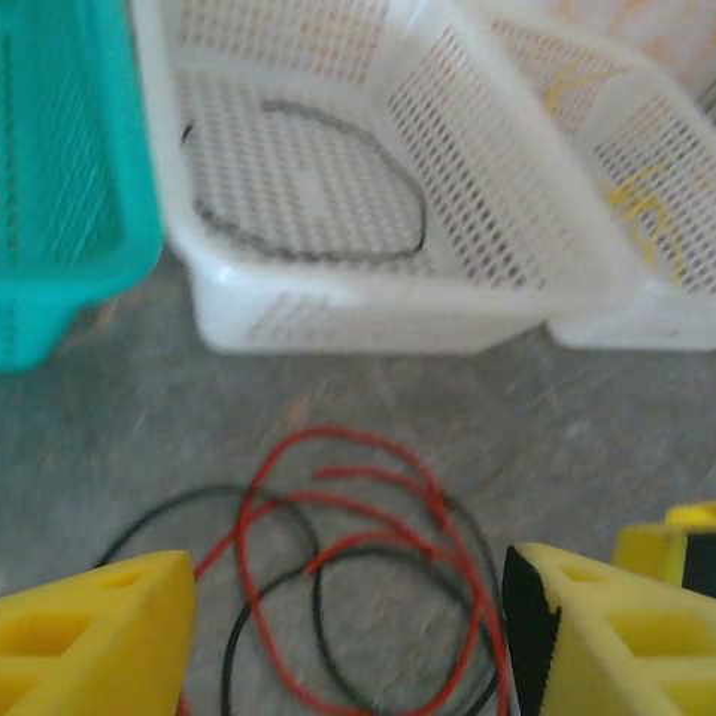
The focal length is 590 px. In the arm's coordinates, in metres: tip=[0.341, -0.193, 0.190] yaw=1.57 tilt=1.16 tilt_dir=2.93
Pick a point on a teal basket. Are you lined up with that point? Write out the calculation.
Teal basket: at (14, 209)
Spot straight below the gripper: (153, 713)
Error right in the image ~ -0.122 m
Error up in the image ~ 0.227 m
Image right, in the arm's axes = (cos(yaw), sin(yaw)) = (cos(1.57), sin(1.57)) = (0.001, 1.000)
Image up, in the arm's axes = (-sin(yaw), cos(yaw)) = (-1.000, 0.001)
Move = error right * image right + error up * image up = -0.122 * (0.001, 1.000) + 0.227 * (-1.000, 0.001) = (-0.227, -0.122) m
New position = tip + move = (0.341, -0.193) + (-0.227, -0.122) = (0.114, -0.315) m
Distance to move = sqrt((-0.227)**2 + (-0.122)**2) = 0.258 m
Lined up (within 0.02 m)? 0.258 >= 0.02, so no
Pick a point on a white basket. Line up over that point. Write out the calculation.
White basket: at (518, 254)
Spot straight below the gripper: (153, 713)
Error right in the image ~ 0.174 m
Error up in the image ~ 0.265 m
Image right, in the arm's axes = (cos(yaw), sin(yaw)) = (cos(1.57), sin(1.57)) = (0.001, 1.000)
Image up, in the arm's axes = (-sin(yaw), cos(yaw)) = (-1.000, 0.001)
Move = error right * image right + error up * image up = 0.174 * (0.001, 1.000) + 0.265 * (-1.000, 0.001) = (-0.265, 0.174) m
New position = tip + move = (0.341, -0.193) + (-0.265, 0.174) = (0.076, -0.019) m
Distance to move = sqrt((-0.265)**2 + 0.174**2) = 0.317 m
Lined up before moving (within 0.02 m)? 0.317 >= 0.02, so no
